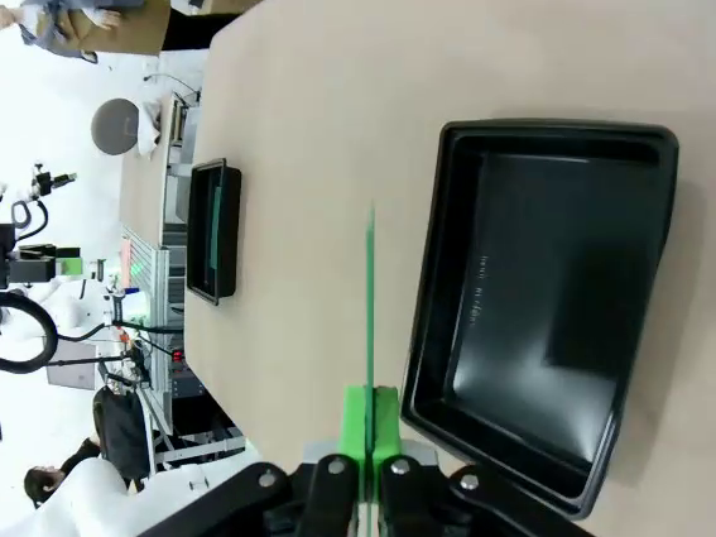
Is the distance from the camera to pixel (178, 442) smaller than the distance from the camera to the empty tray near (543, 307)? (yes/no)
No
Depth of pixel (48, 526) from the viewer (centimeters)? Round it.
Roughly 51 centimeters from the viewpoint.
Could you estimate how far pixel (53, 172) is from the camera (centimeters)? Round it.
Depth: 250 centimeters.
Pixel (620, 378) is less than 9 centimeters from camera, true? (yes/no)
No
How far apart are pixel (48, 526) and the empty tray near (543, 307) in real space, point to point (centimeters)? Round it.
roughly 76 centimeters
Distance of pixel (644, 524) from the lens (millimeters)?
Somewhere near 176 millimeters.
